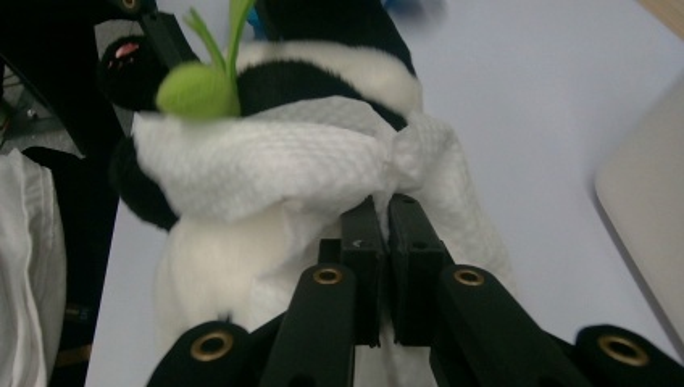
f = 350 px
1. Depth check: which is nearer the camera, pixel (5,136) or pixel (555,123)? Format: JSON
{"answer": "pixel (555,123)"}
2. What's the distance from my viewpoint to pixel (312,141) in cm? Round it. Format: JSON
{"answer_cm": 9}
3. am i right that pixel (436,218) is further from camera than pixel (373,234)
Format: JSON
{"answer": true}
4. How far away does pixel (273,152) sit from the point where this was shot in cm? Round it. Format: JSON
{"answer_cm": 9}
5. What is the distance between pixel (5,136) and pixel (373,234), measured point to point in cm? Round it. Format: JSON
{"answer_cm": 157}
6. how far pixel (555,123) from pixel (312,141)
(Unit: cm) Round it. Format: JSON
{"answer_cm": 26}
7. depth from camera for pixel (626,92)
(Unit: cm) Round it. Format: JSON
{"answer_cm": 30}
